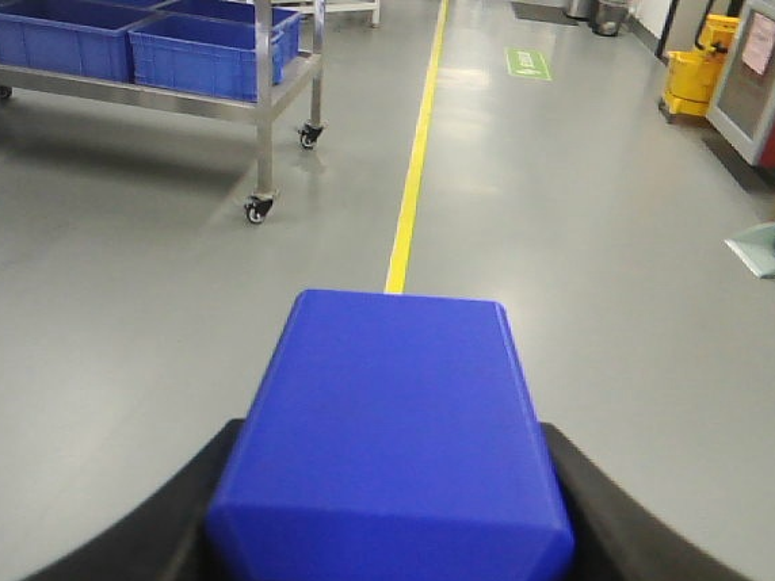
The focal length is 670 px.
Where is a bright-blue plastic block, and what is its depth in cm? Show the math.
Pixel: (386, 513)
Edge pixels: (225, 470), (552, 470)
Size in the image = 552 - 225 = 327 px
True size ≈ 4.5 cm
Depth = focal length * true size / size in the image = 670 * 4.5 / 327 = 9.2 cm
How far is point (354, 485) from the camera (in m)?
0.089
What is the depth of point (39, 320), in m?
1.710
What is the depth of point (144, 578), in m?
0.071
